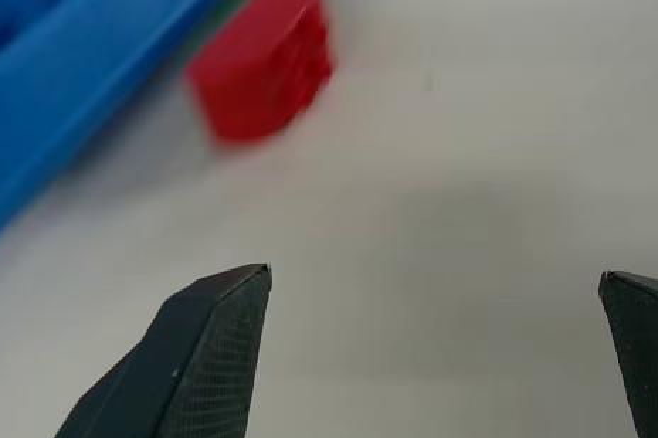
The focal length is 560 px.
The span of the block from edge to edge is 0.036 m.
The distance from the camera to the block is 0.174 m.
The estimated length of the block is 0.057 m.
